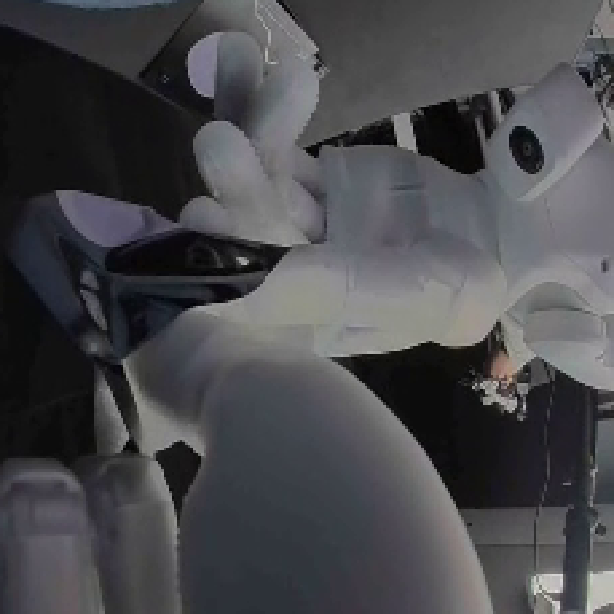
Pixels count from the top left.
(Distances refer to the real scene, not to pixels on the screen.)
Q1. I want to know how far pixel <277, 41> is from pixel <186, 95>.
A1. 12.3 centimeters

Q2. Let me know the depth of pixel <459, 416>.
A2. 263.4 centimeters

Q3. Pixel <186, 95> is it farther from camera than pixel <360, 95>? Yes or no?
A3. no

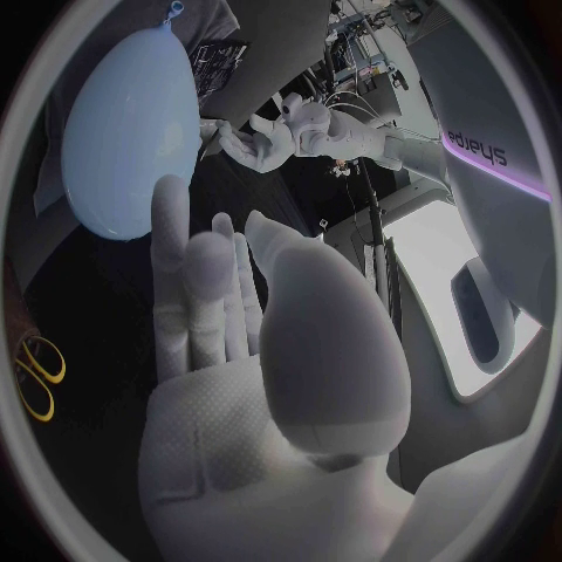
Q4. I want to know how far pixel <201, 183> is from pixel <235, 203>.
A4. 34.0 centimeters

Q5. Let me know the depth of pixel <237, 214>.
A5. 119.8 centimeters

Q6. Pixel <329, 224> is it farther from camera than pixel <201, 183>? Yes or no?
A6. yes

